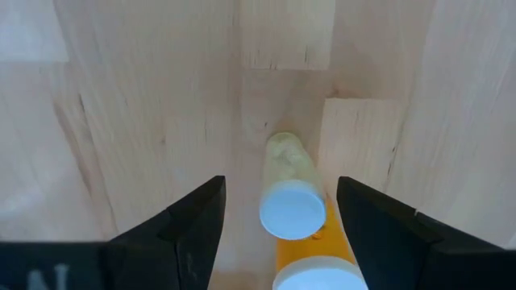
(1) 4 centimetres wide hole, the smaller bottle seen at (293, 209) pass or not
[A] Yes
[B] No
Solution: A
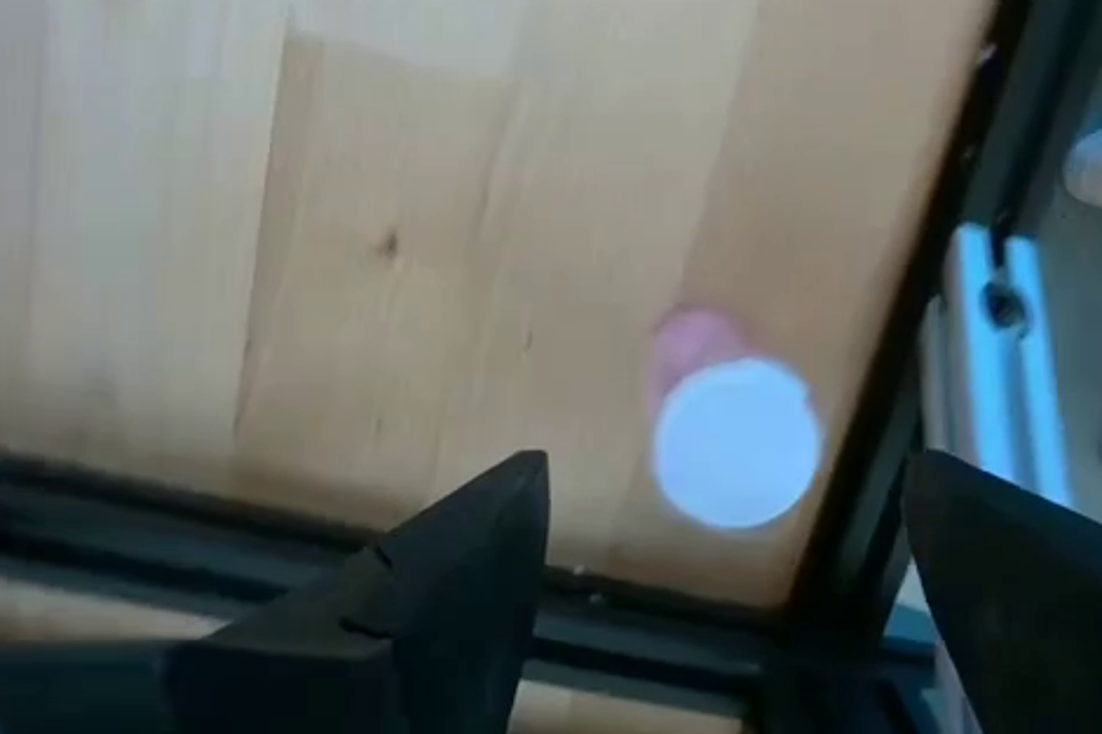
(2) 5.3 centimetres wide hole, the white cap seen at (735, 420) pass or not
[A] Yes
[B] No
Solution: A
